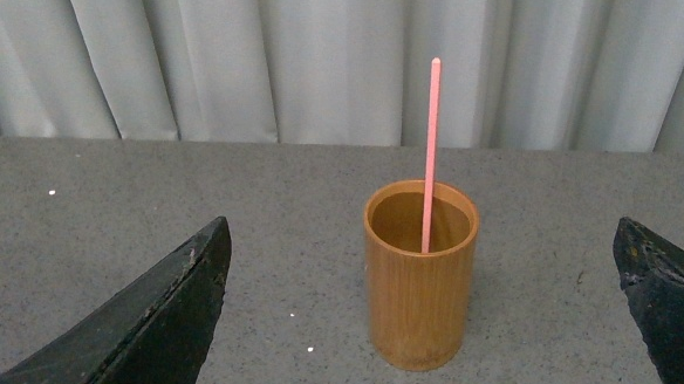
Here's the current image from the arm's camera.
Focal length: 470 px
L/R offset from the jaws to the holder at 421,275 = right: 22 millimetres
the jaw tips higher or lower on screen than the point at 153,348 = higher
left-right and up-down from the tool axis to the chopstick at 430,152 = right: 34 millimetres, down: 128 millimetres
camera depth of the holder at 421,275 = 311 millimetres
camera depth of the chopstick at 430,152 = 359 millimetres
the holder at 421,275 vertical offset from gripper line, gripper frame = down: 173 millimetres
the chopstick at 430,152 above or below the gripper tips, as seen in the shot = above
